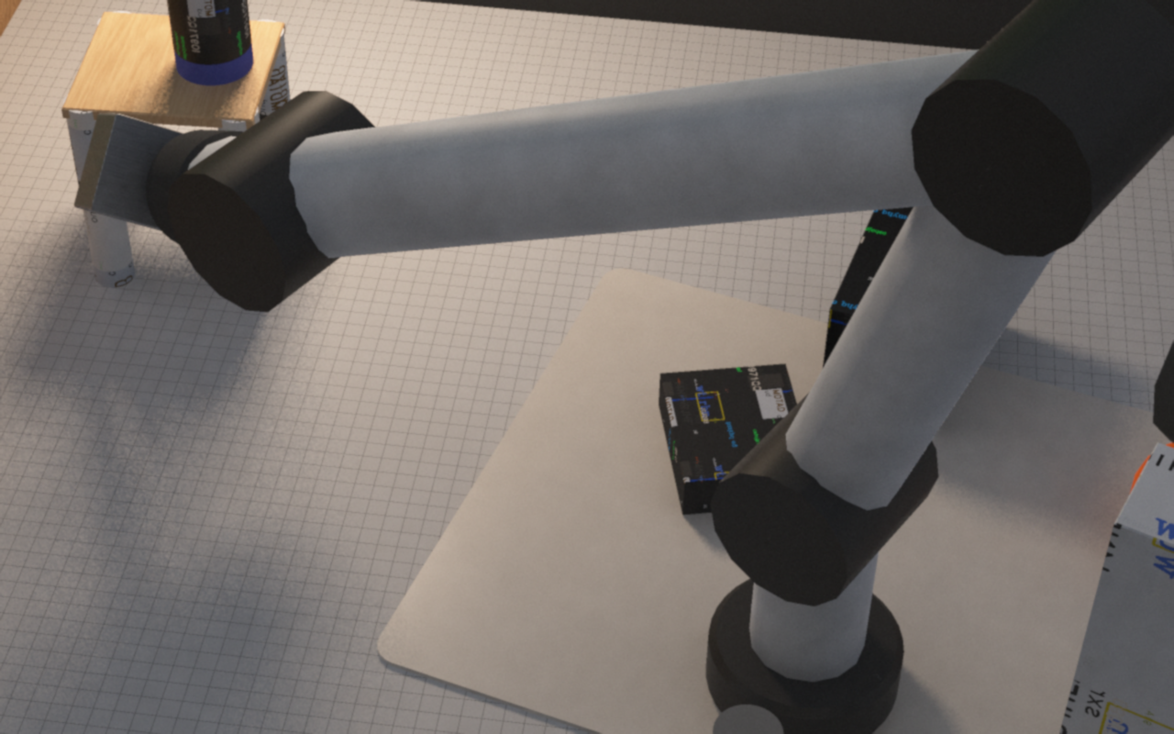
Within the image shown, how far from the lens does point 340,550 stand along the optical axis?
1.219 meters

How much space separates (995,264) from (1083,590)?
38.3cm

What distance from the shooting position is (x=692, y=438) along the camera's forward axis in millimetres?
1246

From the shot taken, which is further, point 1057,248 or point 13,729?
point 13,729

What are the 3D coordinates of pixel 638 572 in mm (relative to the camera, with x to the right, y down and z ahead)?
(28, 113, 1207)

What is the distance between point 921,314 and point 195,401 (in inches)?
21.43

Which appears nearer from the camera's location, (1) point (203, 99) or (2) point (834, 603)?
(2) point (834, 603)

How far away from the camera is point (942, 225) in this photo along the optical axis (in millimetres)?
876

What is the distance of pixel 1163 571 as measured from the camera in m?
1.016

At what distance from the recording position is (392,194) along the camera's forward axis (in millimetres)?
990

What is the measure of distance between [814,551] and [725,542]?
0.182 ft

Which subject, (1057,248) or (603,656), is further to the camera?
(603,656)

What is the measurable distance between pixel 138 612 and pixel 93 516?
0.079 metres

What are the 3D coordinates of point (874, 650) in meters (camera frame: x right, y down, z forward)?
(0.147, 0.145, 1.124)

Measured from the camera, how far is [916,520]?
48.76 inches

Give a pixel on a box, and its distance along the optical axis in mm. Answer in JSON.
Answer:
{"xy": [718, 423], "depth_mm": 1255}

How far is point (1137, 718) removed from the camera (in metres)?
1.084

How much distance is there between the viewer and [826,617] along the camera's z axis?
1.076 m
